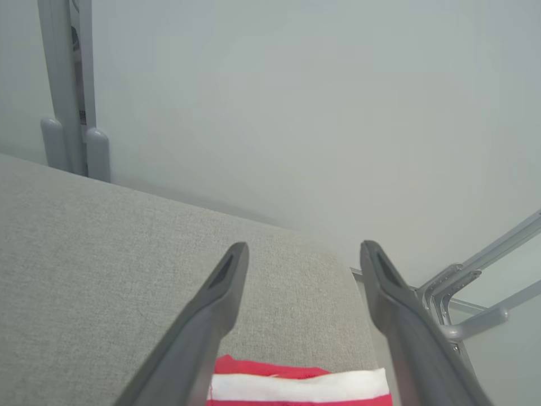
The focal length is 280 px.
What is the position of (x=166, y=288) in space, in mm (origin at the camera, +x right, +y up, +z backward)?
(-98, -82, -274)

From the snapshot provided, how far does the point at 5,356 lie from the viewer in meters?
0.200

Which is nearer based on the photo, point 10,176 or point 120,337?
point 120,337

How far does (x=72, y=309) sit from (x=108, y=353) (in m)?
0.046

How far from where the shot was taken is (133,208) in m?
0.323

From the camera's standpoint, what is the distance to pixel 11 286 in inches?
9.01

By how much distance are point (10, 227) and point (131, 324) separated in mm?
138

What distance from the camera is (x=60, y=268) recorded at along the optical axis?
0.252 m

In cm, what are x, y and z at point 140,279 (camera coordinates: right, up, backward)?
(-12.1, -7.1, -27.1)

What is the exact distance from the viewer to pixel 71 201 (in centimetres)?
30.1

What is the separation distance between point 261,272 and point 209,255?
0.061 m

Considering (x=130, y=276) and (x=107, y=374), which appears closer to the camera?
(x=107, y=374)

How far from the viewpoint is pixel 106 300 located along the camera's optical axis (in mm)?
249

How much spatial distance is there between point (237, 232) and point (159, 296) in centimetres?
11.8

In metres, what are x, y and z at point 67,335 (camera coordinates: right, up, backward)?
(-0.154, -0.101, -0.223)

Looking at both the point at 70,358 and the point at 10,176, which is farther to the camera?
the point at 10,176

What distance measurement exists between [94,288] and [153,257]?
5.5 cm

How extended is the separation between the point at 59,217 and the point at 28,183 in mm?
55

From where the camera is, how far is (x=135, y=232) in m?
0.302

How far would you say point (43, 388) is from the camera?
0.198 metres

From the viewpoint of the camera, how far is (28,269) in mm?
241
